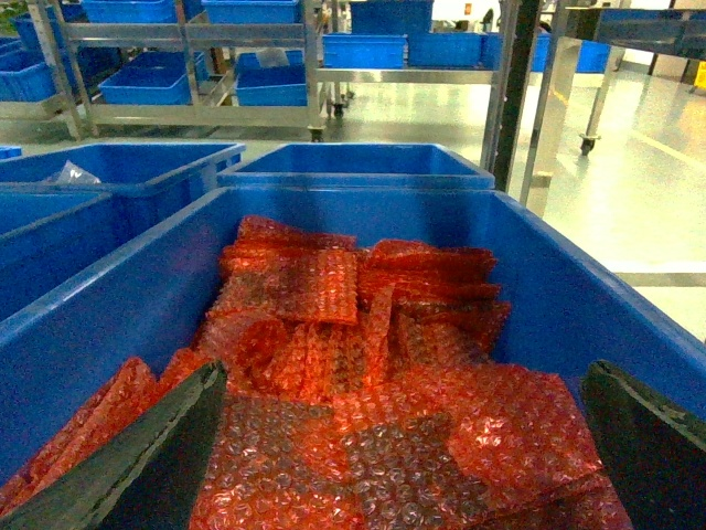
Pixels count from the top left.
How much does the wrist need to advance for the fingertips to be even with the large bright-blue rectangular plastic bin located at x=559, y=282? Still 0.210 m.
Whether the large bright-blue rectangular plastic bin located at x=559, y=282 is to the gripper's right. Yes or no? yes
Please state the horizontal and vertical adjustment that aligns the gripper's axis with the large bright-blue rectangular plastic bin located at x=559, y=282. It's 0.137 m right and 0.100 m down in the gripper's frame.
